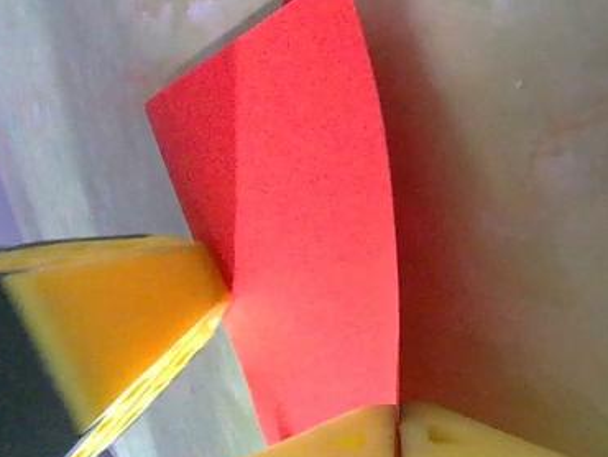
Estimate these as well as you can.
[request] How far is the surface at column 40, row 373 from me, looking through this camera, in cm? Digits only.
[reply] 13.6
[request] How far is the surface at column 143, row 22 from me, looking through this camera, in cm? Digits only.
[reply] 16.7
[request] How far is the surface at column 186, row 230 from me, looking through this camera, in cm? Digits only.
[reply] 19.5
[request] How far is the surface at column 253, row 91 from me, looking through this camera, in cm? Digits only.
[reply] 11.8
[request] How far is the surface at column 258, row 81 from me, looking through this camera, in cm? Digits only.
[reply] 11.5
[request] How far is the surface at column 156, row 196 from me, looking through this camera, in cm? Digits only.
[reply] 20.8
